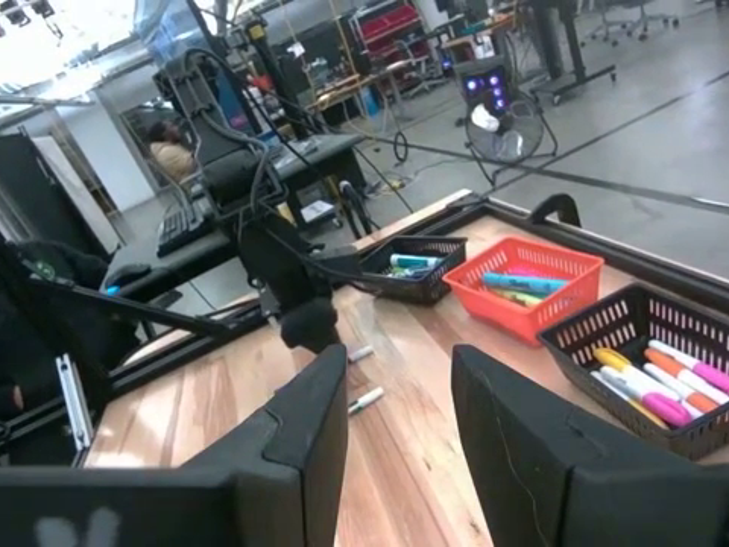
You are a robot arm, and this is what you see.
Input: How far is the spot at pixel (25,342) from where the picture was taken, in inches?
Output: 34.4 inches.
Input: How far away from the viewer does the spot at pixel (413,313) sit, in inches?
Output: 26.6 inches.
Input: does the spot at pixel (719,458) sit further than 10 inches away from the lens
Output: Yes.
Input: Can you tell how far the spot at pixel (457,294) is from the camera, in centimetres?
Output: 60.2 centimetres.
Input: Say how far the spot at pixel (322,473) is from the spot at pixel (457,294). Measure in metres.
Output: 0.543 metres.
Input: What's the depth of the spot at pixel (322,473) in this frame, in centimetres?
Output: 7.2 centimetres.
